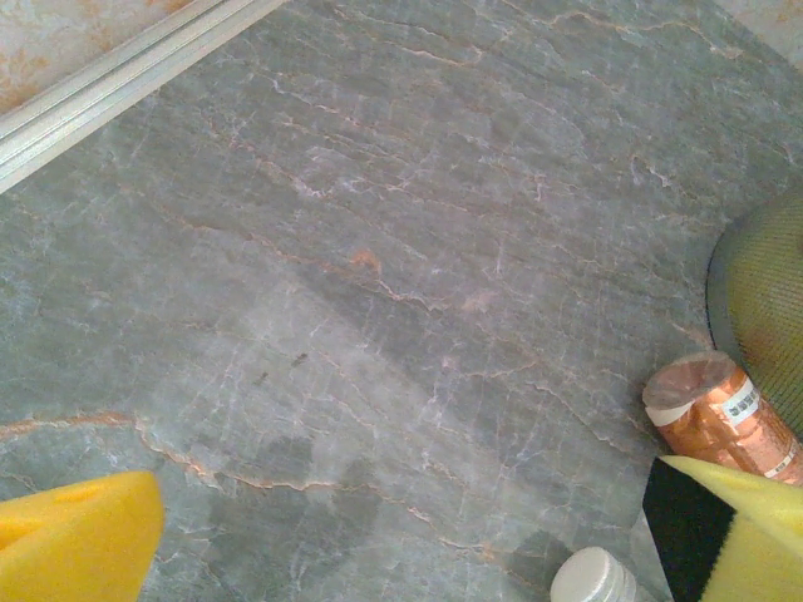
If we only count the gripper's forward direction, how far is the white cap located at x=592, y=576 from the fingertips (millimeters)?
91 mm.

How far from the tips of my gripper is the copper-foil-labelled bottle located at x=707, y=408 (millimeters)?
233 mm.

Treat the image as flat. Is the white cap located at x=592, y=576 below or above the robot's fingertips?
Below.

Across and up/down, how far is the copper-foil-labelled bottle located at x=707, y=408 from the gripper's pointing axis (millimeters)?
Right 161 mm, down 91 mm.

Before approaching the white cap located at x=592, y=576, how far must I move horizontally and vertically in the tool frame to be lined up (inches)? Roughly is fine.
Right 4 in, down 6 in.

